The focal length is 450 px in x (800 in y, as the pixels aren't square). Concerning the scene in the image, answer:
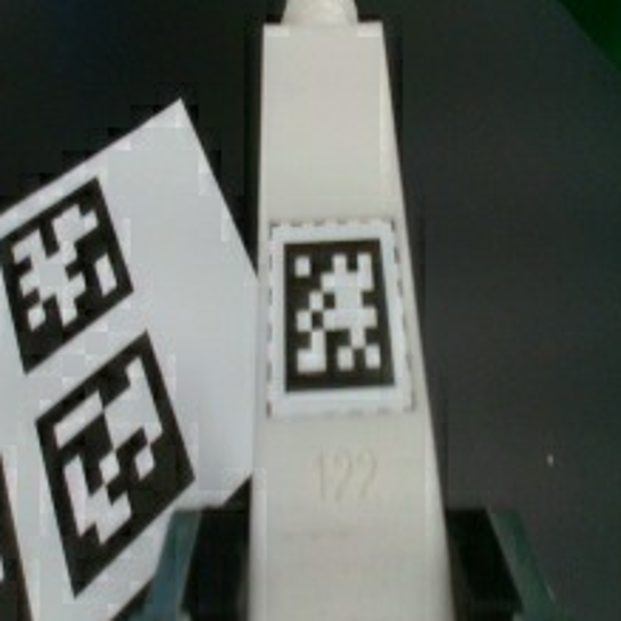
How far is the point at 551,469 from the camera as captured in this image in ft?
0.646

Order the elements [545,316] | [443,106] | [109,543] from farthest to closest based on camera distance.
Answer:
[443,106] → [545,316] → [109,543]

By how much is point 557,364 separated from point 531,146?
3.39 inches

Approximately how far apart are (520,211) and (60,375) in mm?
233

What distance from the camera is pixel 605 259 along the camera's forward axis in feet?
0.785

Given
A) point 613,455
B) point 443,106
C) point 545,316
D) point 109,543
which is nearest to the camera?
point 109,543

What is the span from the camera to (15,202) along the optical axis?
0.733 ft

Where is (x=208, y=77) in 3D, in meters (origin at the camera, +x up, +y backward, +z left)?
(0.077, -0.264, 0.060)

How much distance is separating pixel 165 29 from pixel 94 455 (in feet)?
0.520

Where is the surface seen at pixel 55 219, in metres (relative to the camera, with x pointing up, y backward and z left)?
(0.025, -0.220, 0.124)

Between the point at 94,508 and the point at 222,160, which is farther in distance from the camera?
the point at 222,160

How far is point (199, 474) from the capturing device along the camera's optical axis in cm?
18.4

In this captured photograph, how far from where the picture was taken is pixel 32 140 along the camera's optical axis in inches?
9.37

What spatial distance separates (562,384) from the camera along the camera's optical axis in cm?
21.2

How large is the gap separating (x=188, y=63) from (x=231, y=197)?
0.066 meters

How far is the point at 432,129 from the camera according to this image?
0.865ft

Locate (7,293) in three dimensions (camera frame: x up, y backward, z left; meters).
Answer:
(0.004, -0.205, 0.137)

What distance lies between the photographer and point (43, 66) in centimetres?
25.7

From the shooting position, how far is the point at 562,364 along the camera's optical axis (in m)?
0.216

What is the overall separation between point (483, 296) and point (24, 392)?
0.211m

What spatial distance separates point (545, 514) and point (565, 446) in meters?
0.024

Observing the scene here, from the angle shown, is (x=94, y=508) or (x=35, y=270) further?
(x=35, y=270)
